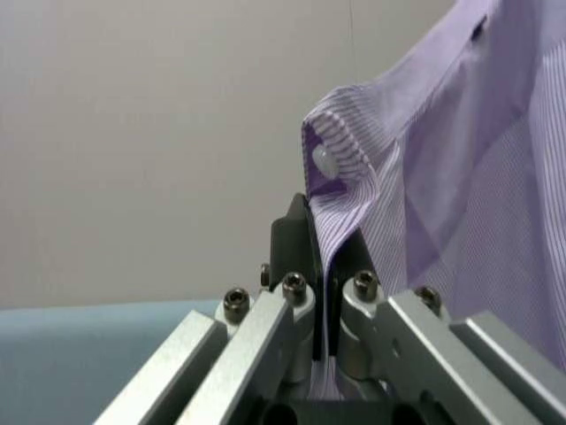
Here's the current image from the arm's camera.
How far is the point at x=151, y=185 from me, looking through this camera? Answer: That's 756 millimetres.
